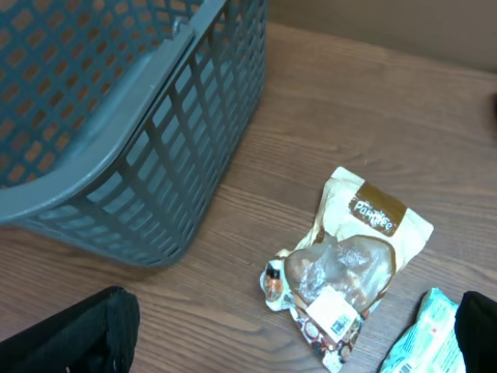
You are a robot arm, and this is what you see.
Could you tell me how far to the left or right the packet at (326, 280) is from the fingers (inches)? -> 1.5 inches right
By how much should the gripper move forward to bring its tips level with the packet at (326, 280) (inches)? -> 9.0 inches
